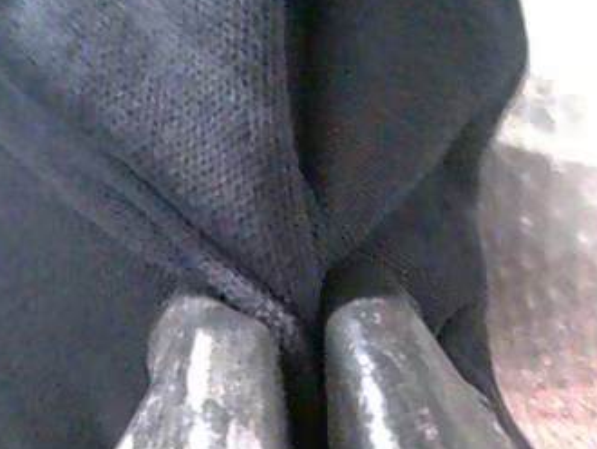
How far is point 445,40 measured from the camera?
102 mm

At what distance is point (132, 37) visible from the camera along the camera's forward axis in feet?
0.283

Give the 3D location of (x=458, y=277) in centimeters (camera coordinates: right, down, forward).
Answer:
(2.4, 0.8, 11.2)

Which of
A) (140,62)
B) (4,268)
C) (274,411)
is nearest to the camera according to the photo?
(274,411)

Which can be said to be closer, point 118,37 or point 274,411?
point 274,411

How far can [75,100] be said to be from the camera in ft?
0.301

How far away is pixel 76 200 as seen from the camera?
104 millimetres

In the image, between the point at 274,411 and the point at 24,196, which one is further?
the point at 24,196

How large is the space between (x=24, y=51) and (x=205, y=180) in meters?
0.035

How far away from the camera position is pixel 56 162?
0.347ft

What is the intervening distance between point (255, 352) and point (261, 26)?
0.034 meters

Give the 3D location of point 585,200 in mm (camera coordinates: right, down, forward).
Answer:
(54, -4, 140)

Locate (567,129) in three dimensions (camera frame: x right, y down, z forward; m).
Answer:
(0.049, -0.017, 0.138)

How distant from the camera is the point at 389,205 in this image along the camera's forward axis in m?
0.094

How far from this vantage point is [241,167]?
0.259 feet

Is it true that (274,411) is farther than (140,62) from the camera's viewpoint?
No

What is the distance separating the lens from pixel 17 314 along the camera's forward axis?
0.116 meters

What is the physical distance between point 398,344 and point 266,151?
0.025 m

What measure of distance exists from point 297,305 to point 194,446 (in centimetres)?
2.3

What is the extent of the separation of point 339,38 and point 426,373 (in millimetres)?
46

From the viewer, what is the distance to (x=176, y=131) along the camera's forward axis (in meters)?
0.083

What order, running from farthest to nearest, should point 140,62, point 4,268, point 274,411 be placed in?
1. point 4,268
2. point 140,62
3. point 274,411

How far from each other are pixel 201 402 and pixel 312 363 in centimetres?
1.6
